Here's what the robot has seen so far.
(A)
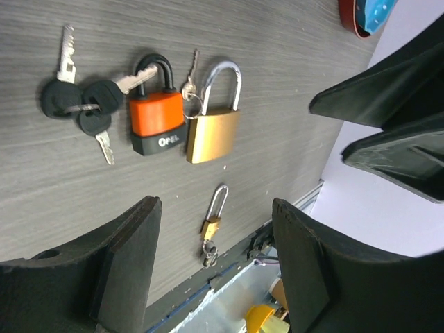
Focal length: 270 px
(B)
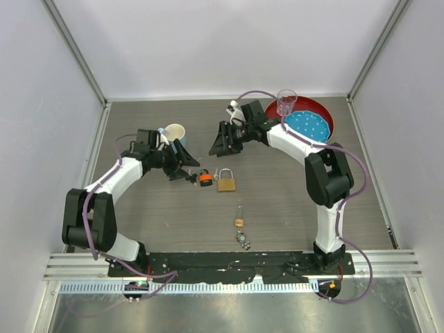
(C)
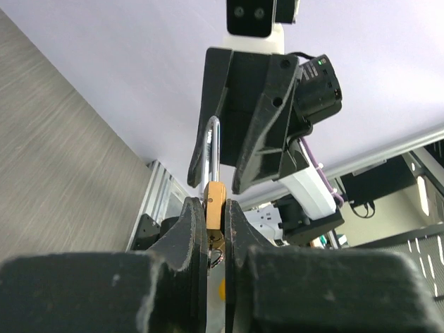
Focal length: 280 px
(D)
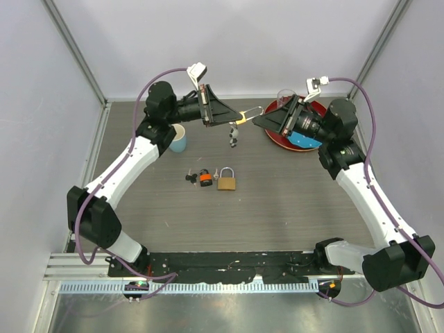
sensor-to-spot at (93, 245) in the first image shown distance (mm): 81
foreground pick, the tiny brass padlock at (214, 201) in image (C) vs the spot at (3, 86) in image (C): tiny brass padlock at (214, 201) in image (C)
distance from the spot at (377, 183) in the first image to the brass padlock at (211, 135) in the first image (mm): 676
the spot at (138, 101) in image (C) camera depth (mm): 743
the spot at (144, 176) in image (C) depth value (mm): 785
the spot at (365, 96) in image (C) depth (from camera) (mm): 718
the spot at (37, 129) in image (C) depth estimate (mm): 528
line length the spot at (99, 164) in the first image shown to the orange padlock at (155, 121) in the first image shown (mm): 54
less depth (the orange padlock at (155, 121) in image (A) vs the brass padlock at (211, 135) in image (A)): orange padlock
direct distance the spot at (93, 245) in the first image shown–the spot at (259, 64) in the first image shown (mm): 282
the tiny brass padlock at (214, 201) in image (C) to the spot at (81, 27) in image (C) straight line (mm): 674
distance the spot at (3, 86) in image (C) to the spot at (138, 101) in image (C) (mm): 300
